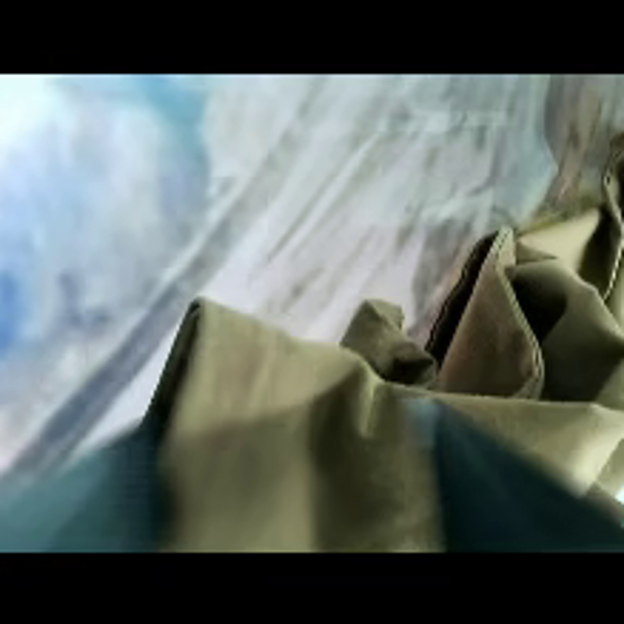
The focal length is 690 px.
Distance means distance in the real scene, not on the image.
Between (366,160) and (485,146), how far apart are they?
0.082 m

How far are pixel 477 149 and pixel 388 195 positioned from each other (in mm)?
61

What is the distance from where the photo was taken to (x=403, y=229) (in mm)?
280

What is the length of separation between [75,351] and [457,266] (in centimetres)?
19.0

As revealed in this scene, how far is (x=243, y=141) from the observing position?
208 millimetres

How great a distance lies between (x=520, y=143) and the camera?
1.077 feet

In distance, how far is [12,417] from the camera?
0.587 feet

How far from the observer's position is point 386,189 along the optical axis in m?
0.265

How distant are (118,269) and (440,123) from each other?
151 millimetres

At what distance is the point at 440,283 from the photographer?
1.029 ft

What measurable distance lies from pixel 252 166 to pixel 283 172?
0.046 ft

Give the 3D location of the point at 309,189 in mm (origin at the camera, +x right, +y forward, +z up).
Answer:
(-1, 235, 42)

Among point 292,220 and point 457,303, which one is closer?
point 292,220

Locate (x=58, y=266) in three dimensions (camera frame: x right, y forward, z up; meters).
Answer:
(-0.066, 0.176, 0.012)

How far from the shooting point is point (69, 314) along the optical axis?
183 mm

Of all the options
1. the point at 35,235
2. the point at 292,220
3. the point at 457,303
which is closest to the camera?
the point at 35,235

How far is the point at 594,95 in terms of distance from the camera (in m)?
0.369

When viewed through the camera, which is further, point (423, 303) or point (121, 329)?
point (423, 303)

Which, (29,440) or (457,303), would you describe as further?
(457,303)

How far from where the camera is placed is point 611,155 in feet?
1.339

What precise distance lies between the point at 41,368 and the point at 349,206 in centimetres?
12.4

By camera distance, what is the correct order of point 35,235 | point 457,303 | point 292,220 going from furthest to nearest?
point 457,303 → point 292,220 → point 35,235

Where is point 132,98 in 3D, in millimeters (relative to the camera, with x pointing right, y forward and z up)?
(-46, 177, 55)
